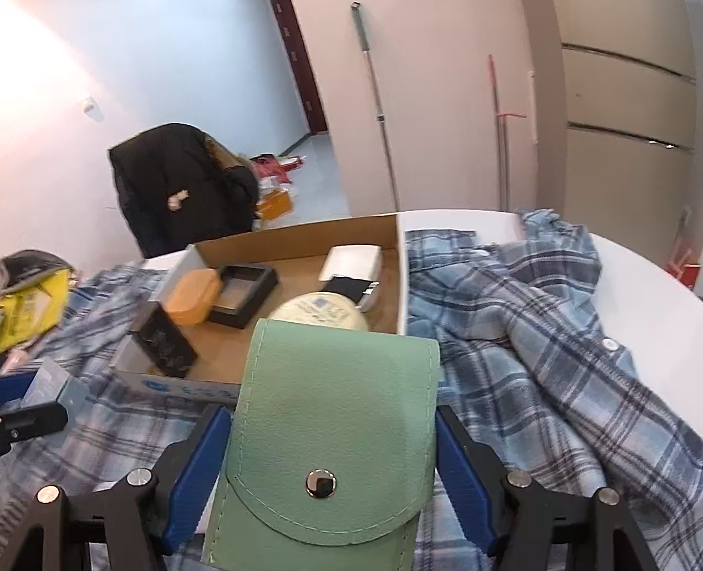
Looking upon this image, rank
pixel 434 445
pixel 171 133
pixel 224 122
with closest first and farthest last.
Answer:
pixel 434 445 → pixel 171 133 → pixel 224 122

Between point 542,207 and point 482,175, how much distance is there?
0.306 meters

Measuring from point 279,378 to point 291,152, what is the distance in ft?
12.843

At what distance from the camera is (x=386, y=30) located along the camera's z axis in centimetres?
112.6

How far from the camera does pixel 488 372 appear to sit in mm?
207

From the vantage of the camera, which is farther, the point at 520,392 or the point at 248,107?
the point at 248,107

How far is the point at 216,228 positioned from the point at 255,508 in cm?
144.5

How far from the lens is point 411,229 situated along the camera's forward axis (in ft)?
1.262

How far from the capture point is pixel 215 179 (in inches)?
52.02

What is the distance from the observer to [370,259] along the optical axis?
300mm

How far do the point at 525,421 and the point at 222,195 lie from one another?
1425 mm

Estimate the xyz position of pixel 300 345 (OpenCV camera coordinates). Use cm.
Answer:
(-1.8, 2.1, 12.0)

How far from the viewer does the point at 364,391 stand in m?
0.108

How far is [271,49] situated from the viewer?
321.7cm

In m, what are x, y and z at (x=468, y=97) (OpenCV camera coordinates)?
(0.501, -0.802, 1.225)

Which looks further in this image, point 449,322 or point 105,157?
point 105,157

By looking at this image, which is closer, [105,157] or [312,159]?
[105,157]

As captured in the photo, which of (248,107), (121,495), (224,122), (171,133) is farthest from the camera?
(248,107)

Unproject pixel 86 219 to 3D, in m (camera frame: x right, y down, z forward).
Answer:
(-1.452, -0.417, 1.453)

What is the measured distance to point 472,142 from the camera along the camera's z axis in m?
1.343

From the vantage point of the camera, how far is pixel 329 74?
4.307 ft

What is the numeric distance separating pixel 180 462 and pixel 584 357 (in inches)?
8.41

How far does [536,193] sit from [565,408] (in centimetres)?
151.6
